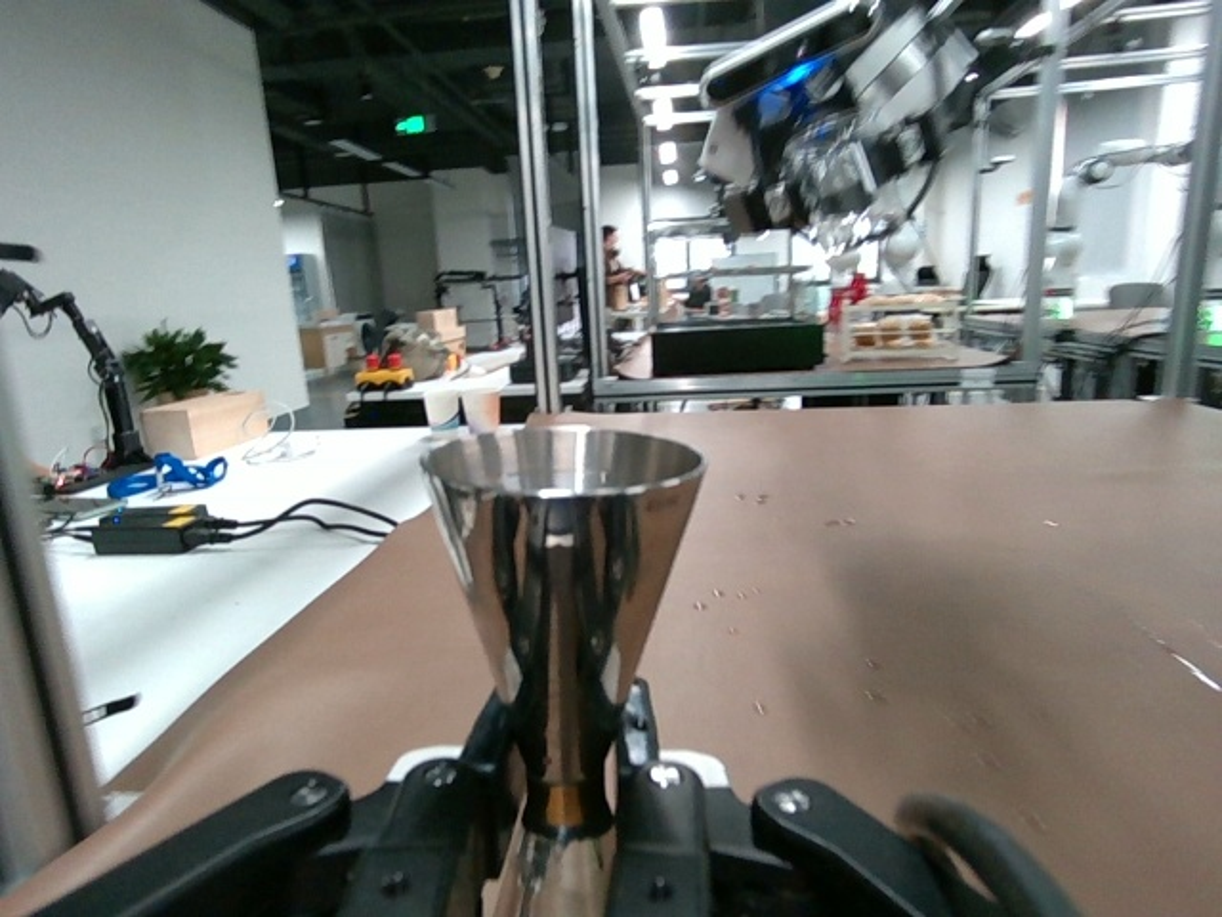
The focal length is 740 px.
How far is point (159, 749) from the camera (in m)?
0.423
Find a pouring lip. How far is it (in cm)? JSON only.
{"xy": [443, 449], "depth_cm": 13.0}
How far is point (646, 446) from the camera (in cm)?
14.1
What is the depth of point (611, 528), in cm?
10.7
